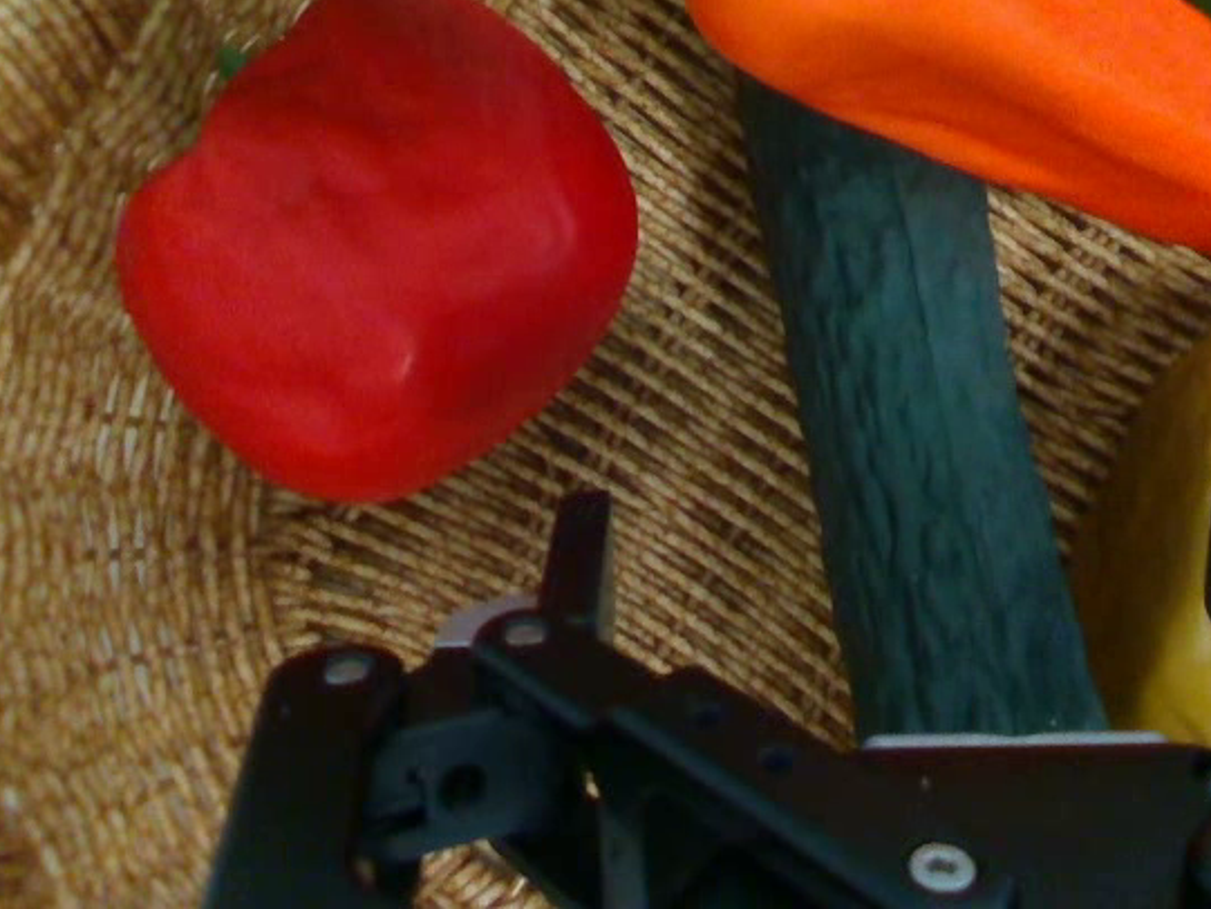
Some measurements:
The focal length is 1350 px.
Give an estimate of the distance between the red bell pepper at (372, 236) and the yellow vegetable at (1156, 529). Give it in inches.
About 5.2 inches.
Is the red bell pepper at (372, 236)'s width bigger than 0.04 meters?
Yes
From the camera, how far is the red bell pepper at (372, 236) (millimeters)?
Around 190 millimeters.
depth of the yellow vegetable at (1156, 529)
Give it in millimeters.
221 millimeters or so.
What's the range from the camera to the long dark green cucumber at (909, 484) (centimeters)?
Looks like 20.3 centimeters.
